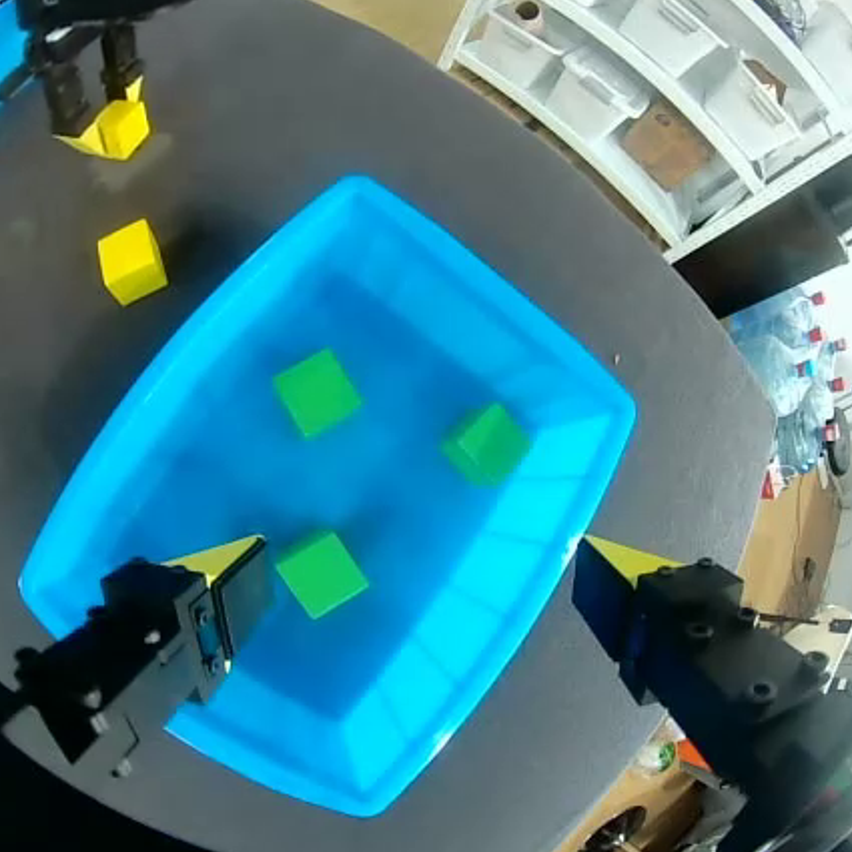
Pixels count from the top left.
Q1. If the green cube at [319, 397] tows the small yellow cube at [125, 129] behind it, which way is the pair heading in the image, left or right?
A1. right

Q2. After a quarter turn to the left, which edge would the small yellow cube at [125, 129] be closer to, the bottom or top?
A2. bottom

